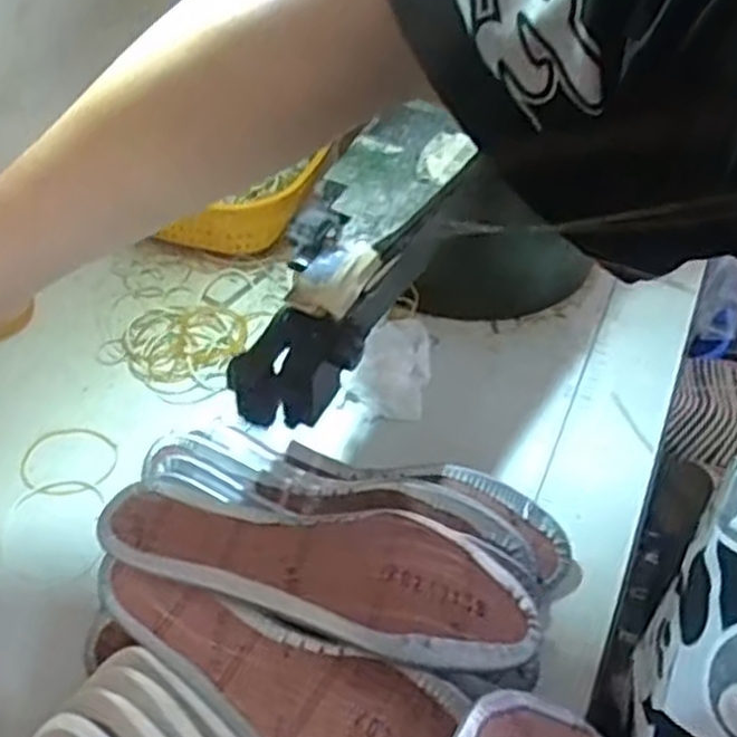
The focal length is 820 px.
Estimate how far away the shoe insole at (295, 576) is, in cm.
43.3
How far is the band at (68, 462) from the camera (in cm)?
57.6
